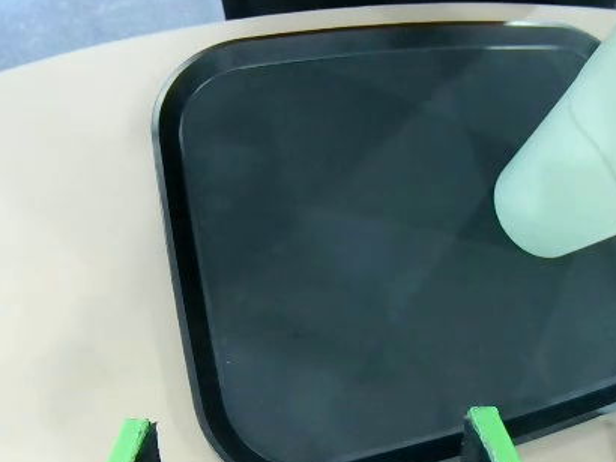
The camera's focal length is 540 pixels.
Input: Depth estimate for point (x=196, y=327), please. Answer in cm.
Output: 27.0
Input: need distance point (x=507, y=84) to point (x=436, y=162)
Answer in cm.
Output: 8.6
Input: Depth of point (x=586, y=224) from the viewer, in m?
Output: 0.248
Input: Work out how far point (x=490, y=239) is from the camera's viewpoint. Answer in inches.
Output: 12.2
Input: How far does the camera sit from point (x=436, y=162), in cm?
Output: 32.2
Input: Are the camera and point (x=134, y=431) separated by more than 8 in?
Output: no
